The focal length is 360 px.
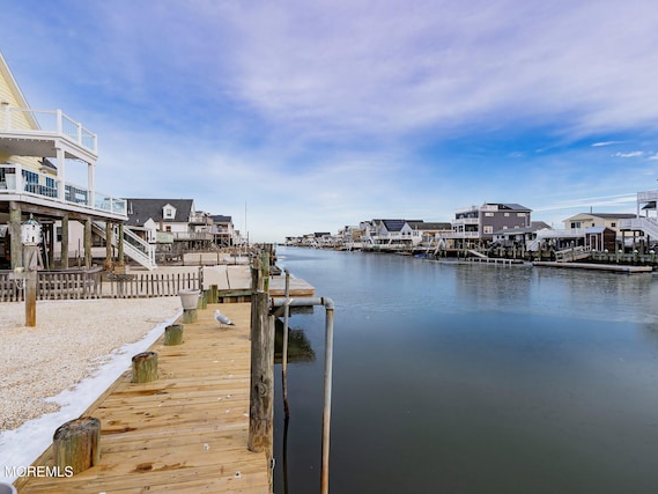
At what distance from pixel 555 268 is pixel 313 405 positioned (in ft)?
155

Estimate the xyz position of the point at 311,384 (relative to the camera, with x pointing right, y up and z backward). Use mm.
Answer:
(-482, -3841, -10014)

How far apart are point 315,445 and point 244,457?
11.3ft

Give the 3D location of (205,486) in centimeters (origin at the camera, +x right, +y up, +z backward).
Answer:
(-120, -232, -347)

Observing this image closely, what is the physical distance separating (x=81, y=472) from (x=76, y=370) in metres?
4.02

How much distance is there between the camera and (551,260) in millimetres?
53015

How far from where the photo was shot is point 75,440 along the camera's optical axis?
11.7 ft

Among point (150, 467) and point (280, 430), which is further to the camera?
point (280, 430)

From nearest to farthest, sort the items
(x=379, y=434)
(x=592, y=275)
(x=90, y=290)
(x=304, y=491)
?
(x=304, y=491)
(x=379, y=434)
(x=90, y=290)
(x=592, y=275)

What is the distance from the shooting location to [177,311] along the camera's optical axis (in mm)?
13085

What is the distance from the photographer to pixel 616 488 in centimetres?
572

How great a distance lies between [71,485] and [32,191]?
16.7 m

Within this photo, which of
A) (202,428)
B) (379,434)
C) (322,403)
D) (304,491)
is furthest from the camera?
(322,403)

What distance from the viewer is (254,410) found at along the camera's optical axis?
166 inches

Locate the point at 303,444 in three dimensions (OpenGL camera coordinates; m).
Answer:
(-0.50, -3.87, -7.03)

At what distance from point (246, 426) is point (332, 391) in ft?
16.2

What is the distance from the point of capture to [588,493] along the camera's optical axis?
5.59m

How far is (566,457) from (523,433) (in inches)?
34.4

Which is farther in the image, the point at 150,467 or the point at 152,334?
the point at 152,334

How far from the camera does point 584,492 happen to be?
5.63 m

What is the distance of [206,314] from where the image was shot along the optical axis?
38.8 feet

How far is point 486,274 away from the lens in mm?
41150

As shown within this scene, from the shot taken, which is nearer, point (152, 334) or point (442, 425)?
point (442, 425)
